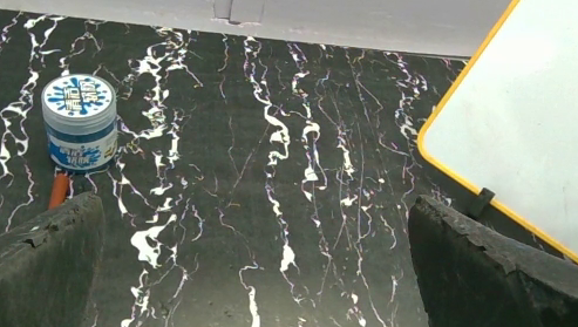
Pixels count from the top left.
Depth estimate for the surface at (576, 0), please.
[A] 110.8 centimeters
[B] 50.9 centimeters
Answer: B
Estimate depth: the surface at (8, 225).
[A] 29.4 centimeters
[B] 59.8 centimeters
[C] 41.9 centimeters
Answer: C
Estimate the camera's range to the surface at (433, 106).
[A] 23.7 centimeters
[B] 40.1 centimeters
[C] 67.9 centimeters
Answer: C
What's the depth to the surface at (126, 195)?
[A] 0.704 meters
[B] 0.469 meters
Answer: B
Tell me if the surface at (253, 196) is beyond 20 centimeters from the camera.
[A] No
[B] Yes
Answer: B
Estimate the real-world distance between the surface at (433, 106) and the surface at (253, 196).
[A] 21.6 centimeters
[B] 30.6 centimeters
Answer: B
